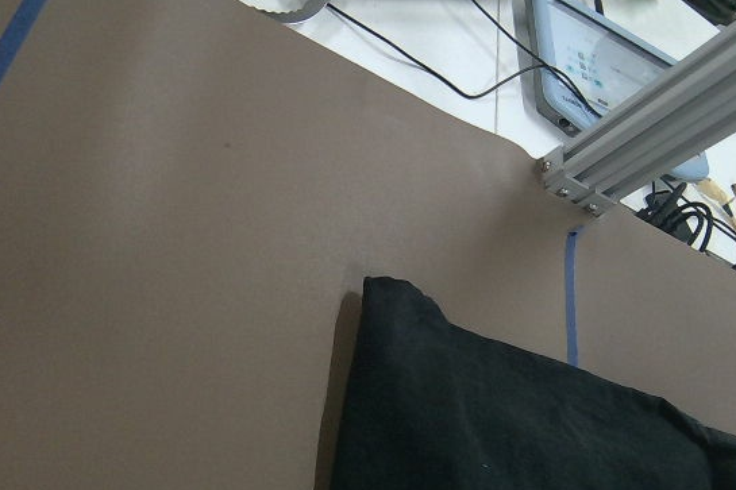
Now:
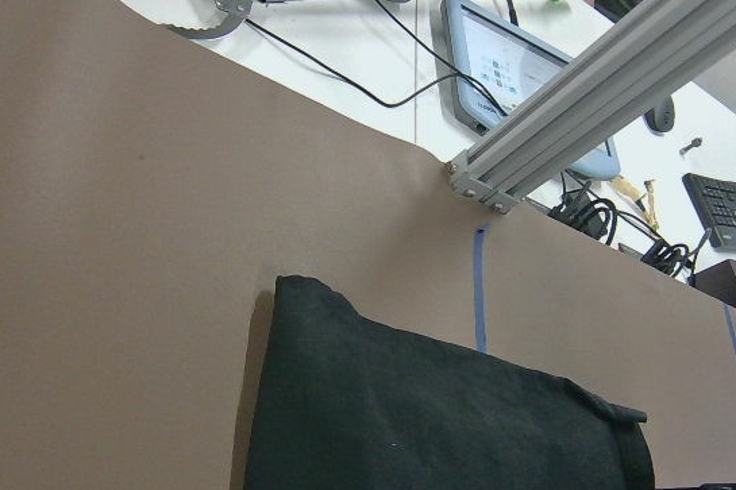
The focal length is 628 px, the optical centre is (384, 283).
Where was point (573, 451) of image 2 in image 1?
[670, 479]
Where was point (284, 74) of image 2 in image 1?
[364, 62]
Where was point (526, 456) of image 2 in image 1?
[620, 483]
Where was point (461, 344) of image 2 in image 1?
[553, 357]
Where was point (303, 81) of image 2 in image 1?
[383, 69]
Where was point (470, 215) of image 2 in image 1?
[562, 216]
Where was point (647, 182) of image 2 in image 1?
[735, 186]
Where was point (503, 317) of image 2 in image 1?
[595, 329]
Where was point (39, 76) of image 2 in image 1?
[127, 56]
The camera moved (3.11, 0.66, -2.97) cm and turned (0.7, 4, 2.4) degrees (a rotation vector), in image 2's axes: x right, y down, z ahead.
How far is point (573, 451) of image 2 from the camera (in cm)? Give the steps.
In image 1: (670, 479)
Lens distortion: small
Without the rotation = (670, 479) rotated by (-0.7, -4, -2.4) degrees = (627, 471)
Parallax in x = 627 - 573 = 54 px
Pixels from centre = 627 - 384 = 243 px
Depth = (focal length × move right - pixels from centre × move ahead) / parallax = (628 × 3.11 - 243 × (-2.97)) / 54 = (1953.08 - (-721.71)) / 54 = 2674.79 / 54 = 49.5 cm
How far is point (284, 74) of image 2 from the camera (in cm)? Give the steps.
In image 1: (364, 62)
Lens distortion: small
Without the rotation = (364, 62) rotated by (-0.7, -4, -2.4) degrees = (311, 71)
Parallax in x = 311 - 284 = 27 px
Pixels from centre = 311 - 384 = -73 px
Depth = (focal length × move right - pixels from centre × move ahead) / parallax = (628 × 3.11 - (-73) × (-2.97)) / 27 = (1953.08 - 216.81) / 27 = 1736.27 / 27 = 64.3 cm
